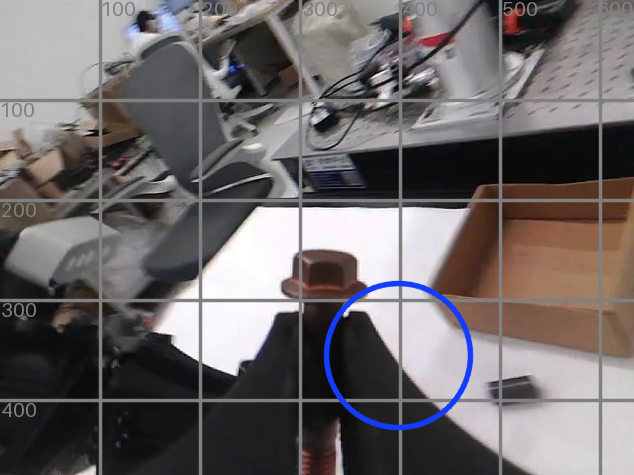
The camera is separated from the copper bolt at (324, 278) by 106 mm.
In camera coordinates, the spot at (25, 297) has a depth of 225 mm.
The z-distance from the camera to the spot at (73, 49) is 3280 mm.
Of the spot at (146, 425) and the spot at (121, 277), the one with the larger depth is the spot at (121, 277).
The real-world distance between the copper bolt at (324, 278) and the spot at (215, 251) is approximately 1432 mm.
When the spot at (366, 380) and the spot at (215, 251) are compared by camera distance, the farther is the spot at (215, 251).
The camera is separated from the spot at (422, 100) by 714 mm.
